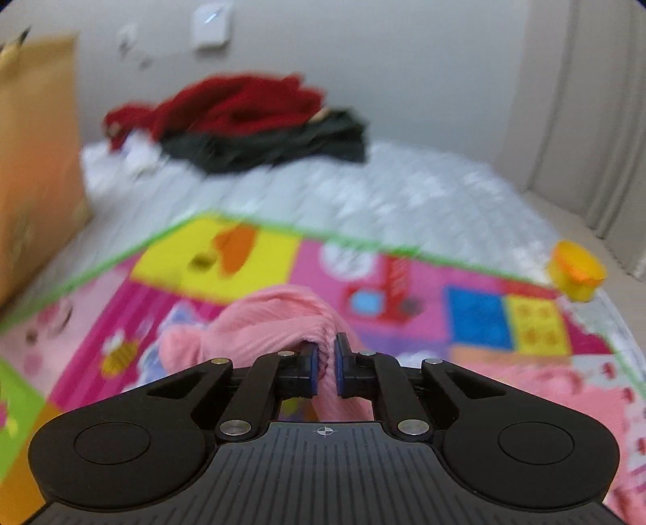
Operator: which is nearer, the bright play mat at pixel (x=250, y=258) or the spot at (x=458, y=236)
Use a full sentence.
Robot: Of the two, the bright play mat at pixel (x=250, y=258) and the spot at (x=458, y=236), the one nearest the camera is the bright play mat at pixel (x=250, y=258).
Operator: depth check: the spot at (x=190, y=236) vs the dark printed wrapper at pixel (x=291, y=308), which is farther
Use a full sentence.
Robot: I can't answer that: there isn't a dark printed wrapper in the photo.
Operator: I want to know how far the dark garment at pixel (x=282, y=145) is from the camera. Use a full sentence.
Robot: The picture puts the dark garment at pixel (x=282, y=145) at a depth of 63.0 cm.
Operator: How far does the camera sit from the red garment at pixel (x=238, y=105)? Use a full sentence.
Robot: From where the picture was taken, the red garment at pixel (x=238, y=105) is about 63.7 cm away.
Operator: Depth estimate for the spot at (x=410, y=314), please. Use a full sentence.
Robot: From where the picture was taken, the spot at (x=410, y=314) is about 32.3 cm away.
